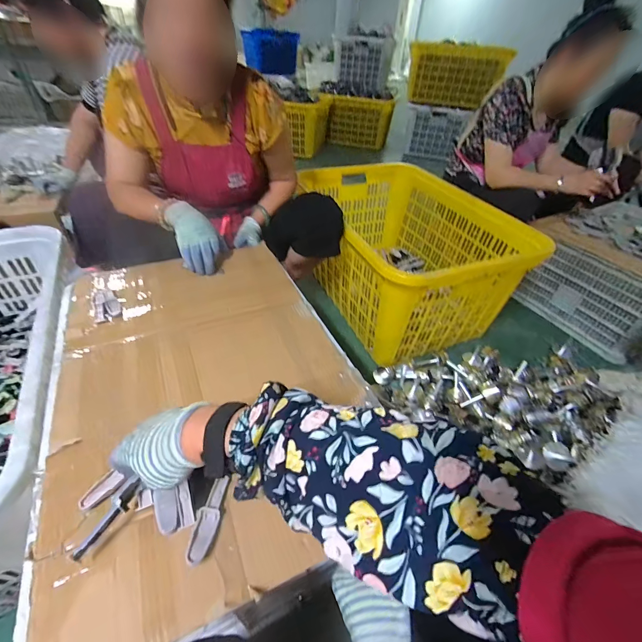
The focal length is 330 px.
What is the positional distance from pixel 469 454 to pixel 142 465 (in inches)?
12.19

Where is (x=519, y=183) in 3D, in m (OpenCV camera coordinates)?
(0.837, -0.577, 1.381)

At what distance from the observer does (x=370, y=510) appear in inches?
8.58

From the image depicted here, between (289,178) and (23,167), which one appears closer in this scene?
(289,178)

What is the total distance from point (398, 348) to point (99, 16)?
1.366 meters

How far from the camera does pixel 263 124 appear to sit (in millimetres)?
848

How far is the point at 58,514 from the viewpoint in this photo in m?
0.371

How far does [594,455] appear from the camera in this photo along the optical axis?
697 mm

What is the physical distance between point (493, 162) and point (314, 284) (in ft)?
2.860

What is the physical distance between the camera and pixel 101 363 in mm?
528

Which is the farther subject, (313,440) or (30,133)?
(30,133)

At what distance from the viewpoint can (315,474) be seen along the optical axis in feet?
0.798

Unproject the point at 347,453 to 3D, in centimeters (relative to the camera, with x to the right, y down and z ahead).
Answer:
(1.9, 9.5, 23.5)

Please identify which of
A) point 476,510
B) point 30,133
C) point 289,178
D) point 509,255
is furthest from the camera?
point 30,133

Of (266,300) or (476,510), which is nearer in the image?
(476,510)

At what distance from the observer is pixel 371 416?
0.257 meters

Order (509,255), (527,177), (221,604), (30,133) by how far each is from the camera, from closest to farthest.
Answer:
(221,604), (509,255), (527,177), (30,133)

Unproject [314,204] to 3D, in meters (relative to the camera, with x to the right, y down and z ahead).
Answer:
(-0.020, -0.347, 0.974)

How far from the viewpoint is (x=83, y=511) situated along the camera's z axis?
369mm

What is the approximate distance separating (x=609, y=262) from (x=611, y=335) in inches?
11.64

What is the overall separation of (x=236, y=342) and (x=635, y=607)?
0.539 meters

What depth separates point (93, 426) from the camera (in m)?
0.447

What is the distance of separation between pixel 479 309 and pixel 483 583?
107.2 cm
